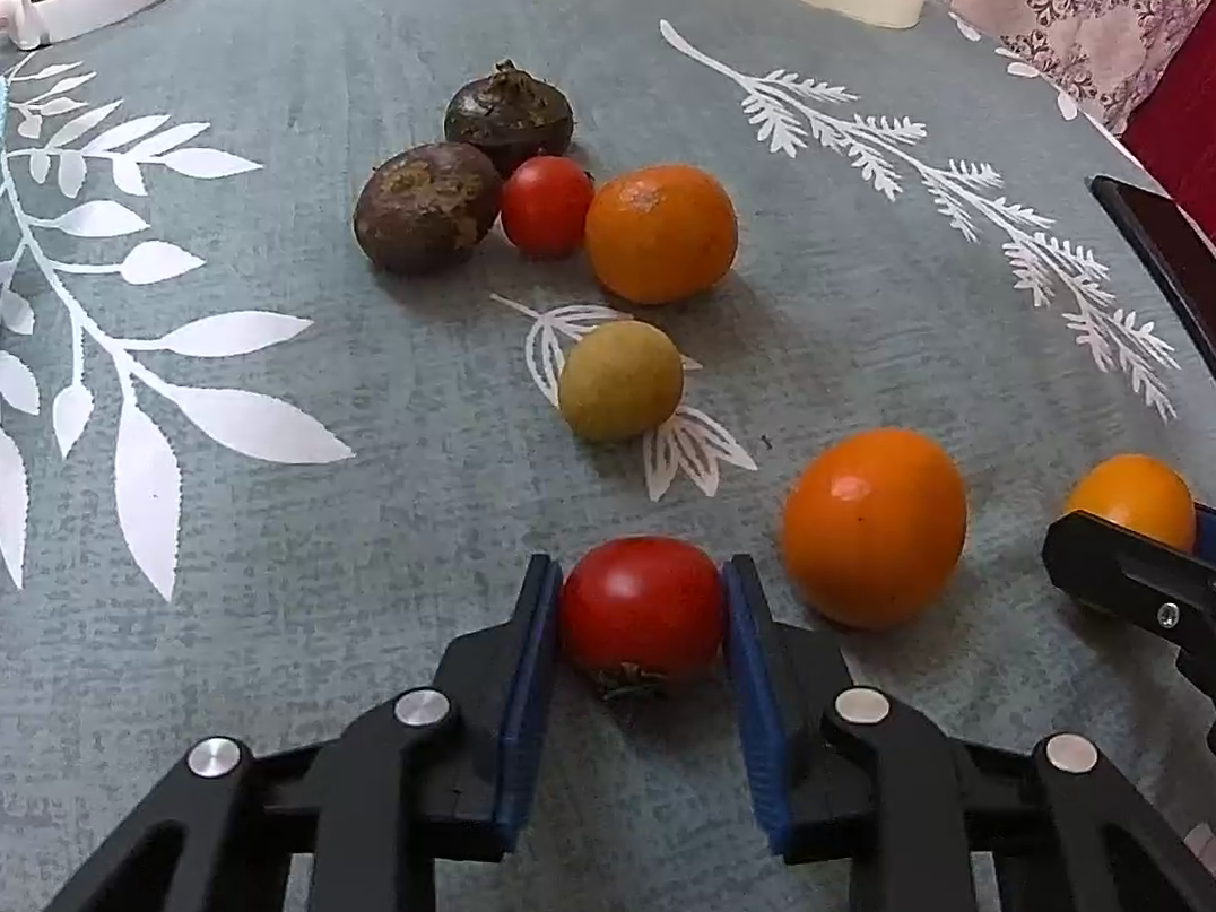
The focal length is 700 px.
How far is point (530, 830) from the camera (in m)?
0.101
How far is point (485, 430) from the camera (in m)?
0.153
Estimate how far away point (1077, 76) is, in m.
0.731
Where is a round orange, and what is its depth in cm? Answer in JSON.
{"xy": [873, 524], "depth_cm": 12.0}
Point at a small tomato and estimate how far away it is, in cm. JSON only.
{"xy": [545, 203], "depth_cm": 17.8}
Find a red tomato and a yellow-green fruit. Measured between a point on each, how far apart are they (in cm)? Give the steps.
Red tomato: pixel (640, 619), depth ≈ 10.8 cm
Yellow-green fruit: pixel (622, 381), depth ≈ 14.4 cm
Offset in the image plane ≈ 3.9 cm
Depth offset = 14.4 - 10.8 = 3.6 cm
Distance = sqrt(offset in the image plane^2 + depth offset^2) = sqrt(3.9^2 + 3.6^2) = 5.3 cm
